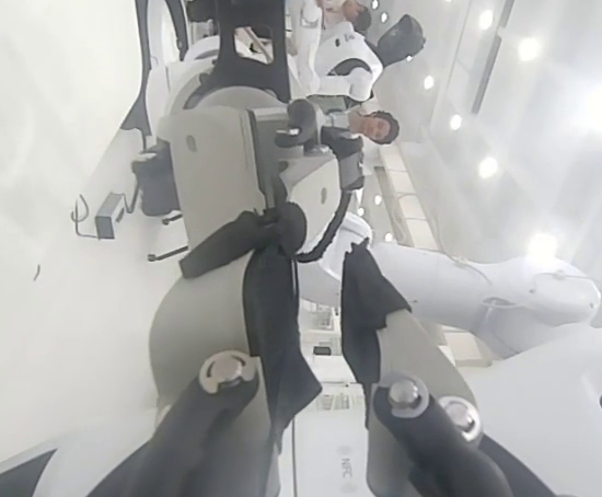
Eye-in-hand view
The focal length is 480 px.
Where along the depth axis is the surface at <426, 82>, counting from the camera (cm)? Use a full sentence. The estimated depth of the surface at <426, 82> from the camera is 640.1 centimeters.
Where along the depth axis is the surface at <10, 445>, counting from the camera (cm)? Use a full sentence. The estimated depth of the surface at <10, 445> from the camera is 169.2 centimeters.
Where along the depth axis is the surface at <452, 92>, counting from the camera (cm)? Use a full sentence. The estimated depth of the surface at <452, 92> from the camera is 614.6 centimeters.
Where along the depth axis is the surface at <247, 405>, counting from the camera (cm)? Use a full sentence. The estimated depth of the surface at <247, 405> from the camera is 9.2 centimeters.
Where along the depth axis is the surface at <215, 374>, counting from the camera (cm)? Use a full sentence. The estimated depth of the surface at <215, 374> from the camera is 9.4 centimeters.
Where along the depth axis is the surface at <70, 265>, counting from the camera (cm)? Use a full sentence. The estimated depth of the surface at <70, 265> from the camera is 208.4 centimeters.
